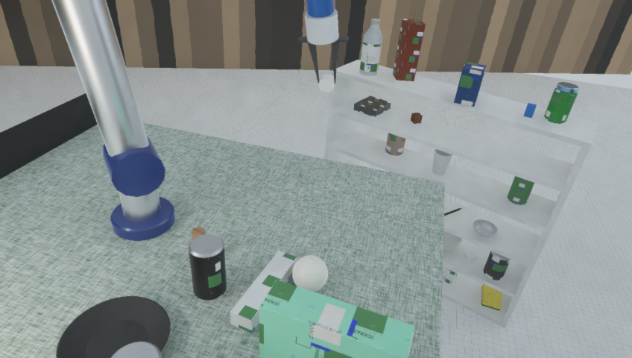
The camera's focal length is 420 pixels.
Q: Depth reading at the cap located at x=326, y=83 (m)? Digits only.
A: 1.083
Q: Please identify which of the spot at pixel x=330, y=315 and the box located at x=259, y=289 is nearest the camera.
A: spot at pixel x=330, y=315
Q: Distance between the box located at x=259, y=289 and the ball located at x=310, y=273 please
In m, please. Digits only.
A: 0.104
Q: Estimate the distance between the camera and the can located at x=208, y=266. In m, please. Digits only.
A: 0.786
